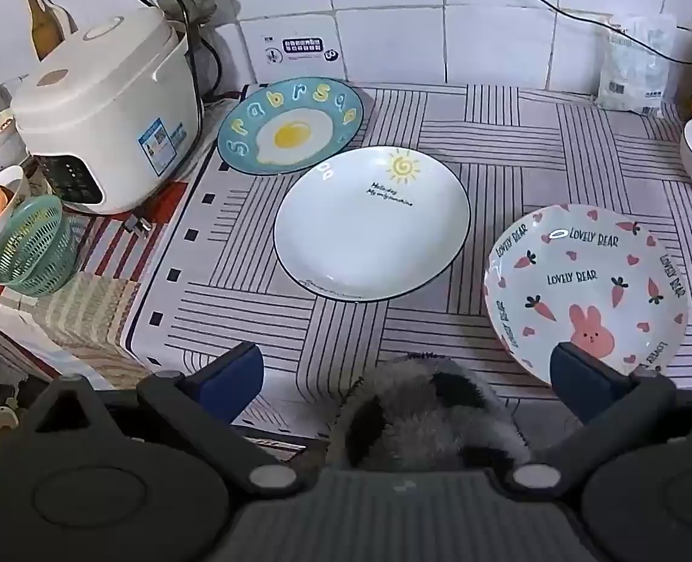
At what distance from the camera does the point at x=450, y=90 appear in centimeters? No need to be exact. 59 cm
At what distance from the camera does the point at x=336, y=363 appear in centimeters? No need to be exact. 41 cm
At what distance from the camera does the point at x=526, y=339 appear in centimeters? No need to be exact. 37 cm
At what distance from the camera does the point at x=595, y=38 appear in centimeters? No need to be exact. 48 cm
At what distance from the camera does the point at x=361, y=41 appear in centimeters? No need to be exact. 58 cm
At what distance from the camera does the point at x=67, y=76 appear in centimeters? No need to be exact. 43 cm
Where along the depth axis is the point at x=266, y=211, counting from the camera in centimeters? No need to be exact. 53 cm
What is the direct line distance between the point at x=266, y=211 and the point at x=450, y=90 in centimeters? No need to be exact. 31 cm
